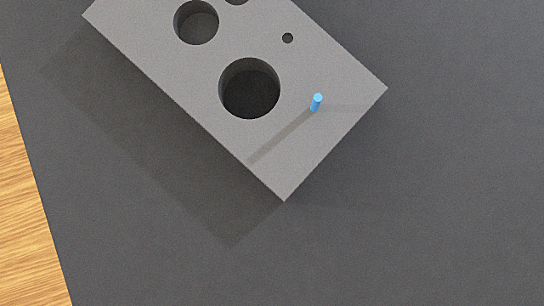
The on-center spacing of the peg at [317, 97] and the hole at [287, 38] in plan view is 4.6 cm.
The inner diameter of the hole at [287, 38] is 0.7 cm.
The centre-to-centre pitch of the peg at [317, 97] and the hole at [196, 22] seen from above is 8.9 cm.
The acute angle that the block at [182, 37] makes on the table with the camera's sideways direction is 43 degrees.
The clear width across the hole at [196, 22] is 2.8 cm.
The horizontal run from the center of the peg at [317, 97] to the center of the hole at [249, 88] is 4.1 cm.
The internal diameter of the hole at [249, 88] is 3.8 cm.
